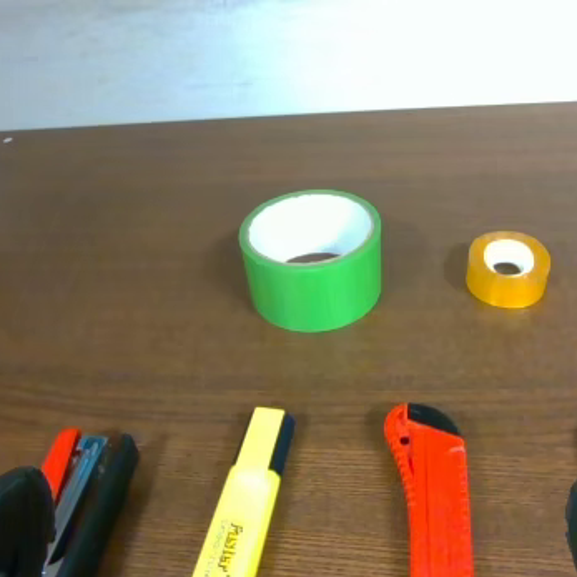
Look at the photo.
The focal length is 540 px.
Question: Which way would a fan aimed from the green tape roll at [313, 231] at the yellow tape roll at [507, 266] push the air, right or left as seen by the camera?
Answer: right

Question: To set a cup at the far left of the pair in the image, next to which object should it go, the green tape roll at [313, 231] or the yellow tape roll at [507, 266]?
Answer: the green tape roll

